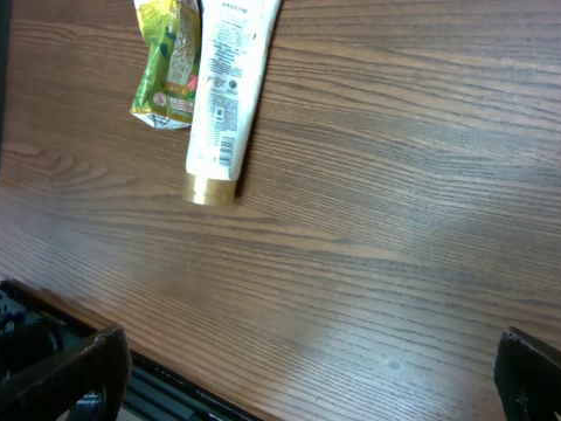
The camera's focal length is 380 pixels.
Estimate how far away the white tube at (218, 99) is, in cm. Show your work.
True size: about 5.5 cm
Edge pixels: (195, 97), (256, 104)
Apparent size = sqrt((256 - 195)^2 + (104 - 97)^2) = 61 px
Distance = focal length * true size / apparent size = 380 * 5.5 / 61 = 34.3 cm
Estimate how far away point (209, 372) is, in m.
0.41
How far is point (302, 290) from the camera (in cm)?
35.5
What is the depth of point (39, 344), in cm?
44.7
